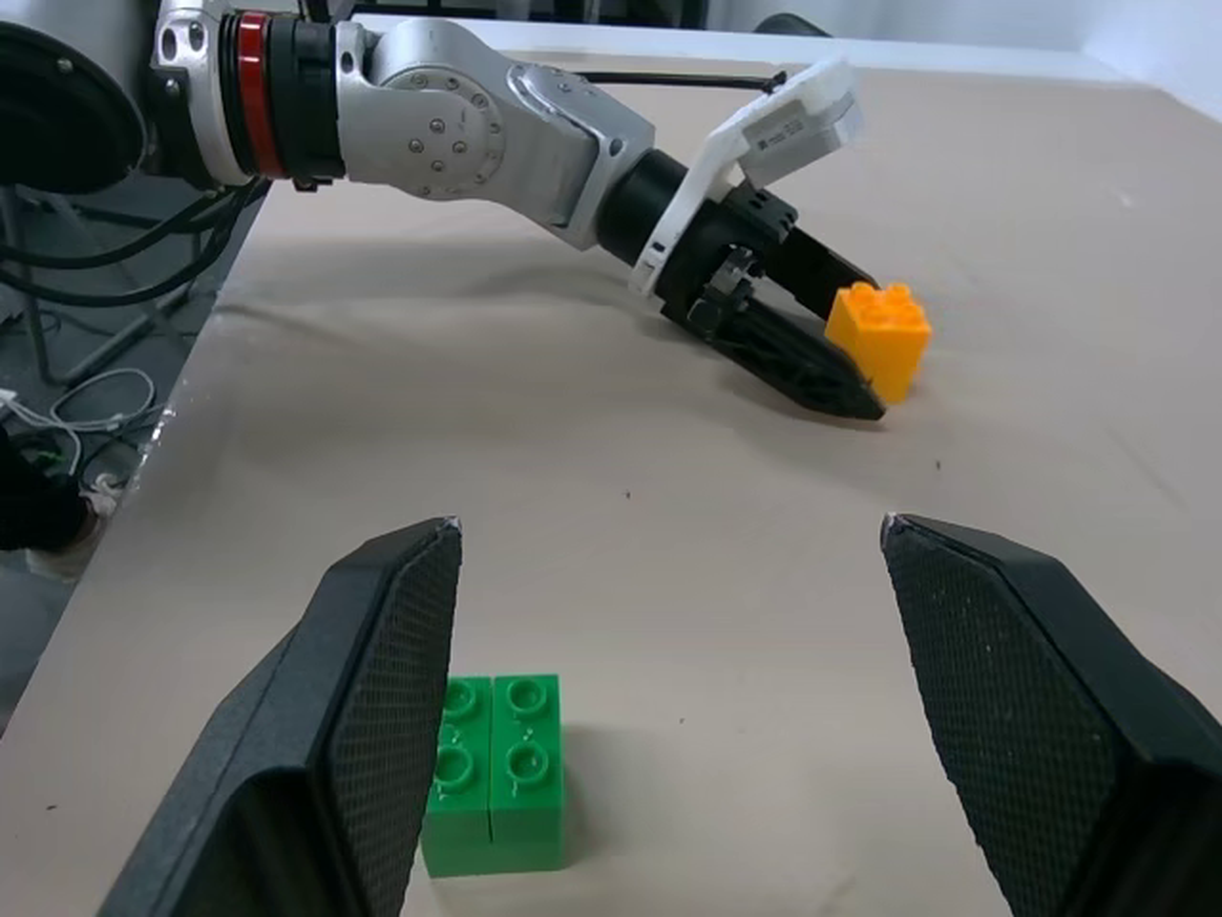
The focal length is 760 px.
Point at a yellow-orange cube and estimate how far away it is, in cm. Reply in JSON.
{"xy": [881, 325], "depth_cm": 29.9}
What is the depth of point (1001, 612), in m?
0.074
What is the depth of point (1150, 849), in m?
0.060
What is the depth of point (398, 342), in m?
0.328
